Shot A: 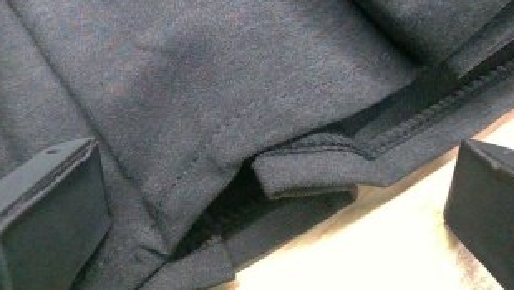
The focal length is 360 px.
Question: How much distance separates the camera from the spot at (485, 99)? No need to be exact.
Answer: I'd say 100 mm.

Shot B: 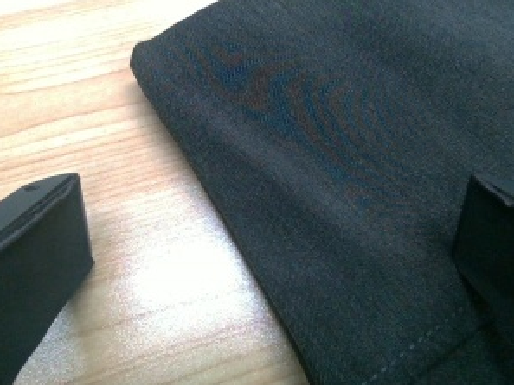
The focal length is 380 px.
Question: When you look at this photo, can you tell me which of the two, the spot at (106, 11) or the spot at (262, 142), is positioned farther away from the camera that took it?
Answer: The spot at (106, 11) is further away.

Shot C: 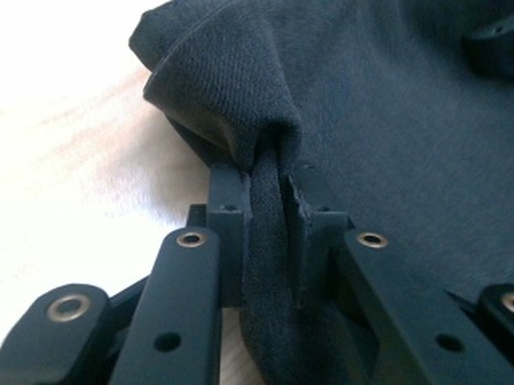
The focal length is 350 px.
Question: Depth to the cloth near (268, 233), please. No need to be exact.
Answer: I'd estimate 97 mm.

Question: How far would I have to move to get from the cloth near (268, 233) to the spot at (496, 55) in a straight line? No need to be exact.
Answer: Close to 163 mm.

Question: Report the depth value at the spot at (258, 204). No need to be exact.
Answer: Roughly 99 mm.

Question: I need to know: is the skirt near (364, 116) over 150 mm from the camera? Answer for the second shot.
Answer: No

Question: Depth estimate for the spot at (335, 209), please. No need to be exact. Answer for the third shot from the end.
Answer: Around 89 mm.

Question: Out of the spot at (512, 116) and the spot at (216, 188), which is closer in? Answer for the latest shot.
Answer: The spot at (216, 188) is closer.

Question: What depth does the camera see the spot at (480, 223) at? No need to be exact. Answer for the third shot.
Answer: I'd say 140 mm.

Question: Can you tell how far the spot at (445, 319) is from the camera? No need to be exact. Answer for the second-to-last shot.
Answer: That's 79 mm.

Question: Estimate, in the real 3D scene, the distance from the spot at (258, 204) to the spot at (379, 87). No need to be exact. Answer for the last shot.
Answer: 102 mm or so.

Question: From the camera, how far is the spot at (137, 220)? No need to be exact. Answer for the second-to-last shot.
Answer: 101 mm from the camera.

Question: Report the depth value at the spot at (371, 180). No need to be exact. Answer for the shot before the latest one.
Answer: It's roughly 94 mm from the lens.

